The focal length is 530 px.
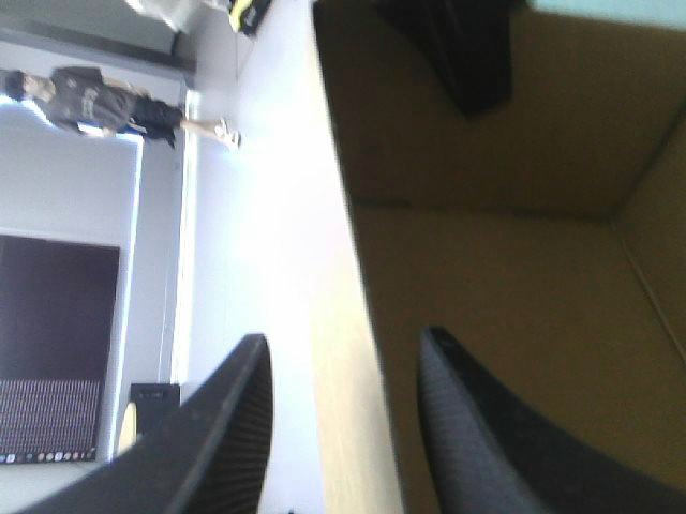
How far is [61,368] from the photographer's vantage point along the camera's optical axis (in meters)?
4.426

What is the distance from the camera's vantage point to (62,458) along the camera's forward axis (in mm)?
4242

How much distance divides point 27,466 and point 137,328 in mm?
1295

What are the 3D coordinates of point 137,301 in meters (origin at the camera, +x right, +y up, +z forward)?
(-1.812, -0.641, 4.810)

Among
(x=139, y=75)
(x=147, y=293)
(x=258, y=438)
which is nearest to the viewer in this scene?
(x=258, y=438)

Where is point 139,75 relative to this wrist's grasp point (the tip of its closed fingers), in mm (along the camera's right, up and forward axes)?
(-1315, 1060, 3410)

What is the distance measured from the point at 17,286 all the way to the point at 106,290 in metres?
0.675

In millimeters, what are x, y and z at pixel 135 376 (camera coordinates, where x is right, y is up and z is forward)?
(-1788, -1288, 4706)

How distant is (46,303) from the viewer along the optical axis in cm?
449.3

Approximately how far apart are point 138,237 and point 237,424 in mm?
5111

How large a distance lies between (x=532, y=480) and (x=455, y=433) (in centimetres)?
2.6

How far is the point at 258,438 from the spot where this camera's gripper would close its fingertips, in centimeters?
2.5

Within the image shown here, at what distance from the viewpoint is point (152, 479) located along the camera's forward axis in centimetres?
6.6

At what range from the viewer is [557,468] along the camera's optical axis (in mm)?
67

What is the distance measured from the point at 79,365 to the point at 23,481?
0.913 meters

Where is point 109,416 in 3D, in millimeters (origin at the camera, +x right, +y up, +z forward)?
(-1929, -1569, 4516)

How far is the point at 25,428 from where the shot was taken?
416.8 centimetres

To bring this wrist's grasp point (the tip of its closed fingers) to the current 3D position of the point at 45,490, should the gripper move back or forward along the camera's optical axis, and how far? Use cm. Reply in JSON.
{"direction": "forward", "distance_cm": 397.2}

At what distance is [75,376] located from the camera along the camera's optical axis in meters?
4.460

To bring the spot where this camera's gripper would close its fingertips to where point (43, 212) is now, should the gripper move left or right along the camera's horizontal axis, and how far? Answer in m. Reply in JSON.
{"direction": "left", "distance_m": 2.536}

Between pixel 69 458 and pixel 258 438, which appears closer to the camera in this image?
pixel 258 438

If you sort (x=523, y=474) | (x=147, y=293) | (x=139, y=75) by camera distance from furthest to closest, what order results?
(x=147, y=293) > (x=139, y=75) > (x=523, y=474)

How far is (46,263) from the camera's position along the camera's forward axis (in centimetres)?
456.4

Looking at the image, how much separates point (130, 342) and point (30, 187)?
157.5cm

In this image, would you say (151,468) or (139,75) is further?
(139,75)

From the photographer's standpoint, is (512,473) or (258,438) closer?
(512,473)

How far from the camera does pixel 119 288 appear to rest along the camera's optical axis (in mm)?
4796
